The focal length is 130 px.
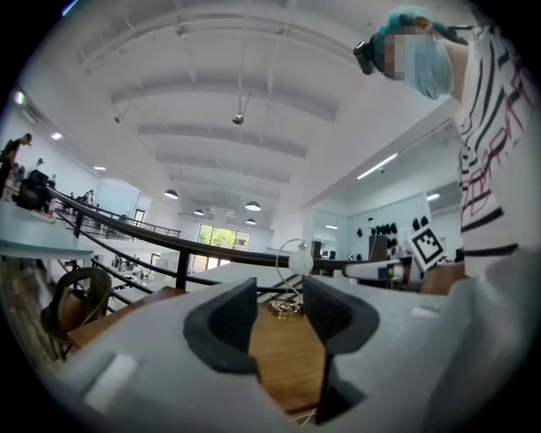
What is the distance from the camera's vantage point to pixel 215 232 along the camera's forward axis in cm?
610.0

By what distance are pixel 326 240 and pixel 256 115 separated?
13.765 feet

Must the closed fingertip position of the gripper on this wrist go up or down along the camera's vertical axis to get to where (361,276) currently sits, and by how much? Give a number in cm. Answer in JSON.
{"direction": "down", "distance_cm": 5.1}

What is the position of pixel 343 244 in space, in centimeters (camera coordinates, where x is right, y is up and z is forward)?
(233.7, -101.8, 400.3)

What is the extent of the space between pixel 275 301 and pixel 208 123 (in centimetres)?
407.7

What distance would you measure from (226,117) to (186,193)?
185.17 inches

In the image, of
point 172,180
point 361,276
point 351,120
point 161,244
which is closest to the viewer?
point 361,276

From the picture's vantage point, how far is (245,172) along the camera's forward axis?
4532mm

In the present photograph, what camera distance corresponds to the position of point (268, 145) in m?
3.428

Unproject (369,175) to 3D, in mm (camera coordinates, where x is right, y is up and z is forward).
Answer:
(2682, 1127, 3053)

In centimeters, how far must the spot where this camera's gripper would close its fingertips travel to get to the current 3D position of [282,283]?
248.1

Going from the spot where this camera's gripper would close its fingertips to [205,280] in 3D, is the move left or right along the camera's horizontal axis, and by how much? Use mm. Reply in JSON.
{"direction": "left", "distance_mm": 458}

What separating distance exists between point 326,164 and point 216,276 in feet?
9.906

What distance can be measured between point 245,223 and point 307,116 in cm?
528.7

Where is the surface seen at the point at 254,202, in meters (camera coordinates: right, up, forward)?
(-0.741, 0.442, 4.419)

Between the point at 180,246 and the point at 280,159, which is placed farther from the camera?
the point at 280,159

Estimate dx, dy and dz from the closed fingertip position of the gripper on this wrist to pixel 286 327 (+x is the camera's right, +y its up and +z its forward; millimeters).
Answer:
(42, -464, 362)

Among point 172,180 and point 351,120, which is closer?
point 351,120

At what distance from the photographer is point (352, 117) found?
1705 millimetres

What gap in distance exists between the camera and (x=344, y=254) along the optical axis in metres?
3.928

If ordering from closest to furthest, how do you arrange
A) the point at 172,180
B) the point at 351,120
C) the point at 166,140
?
1. the point at 351,120
2. the point at 166,140
3. the point at 172,180

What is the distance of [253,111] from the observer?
7.941 ft

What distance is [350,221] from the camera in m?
4.022

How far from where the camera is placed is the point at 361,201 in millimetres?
3522

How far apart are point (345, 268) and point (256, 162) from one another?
4.440 meters

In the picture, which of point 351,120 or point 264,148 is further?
point 264,148

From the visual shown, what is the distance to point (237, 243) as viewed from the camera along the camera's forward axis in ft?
20.125
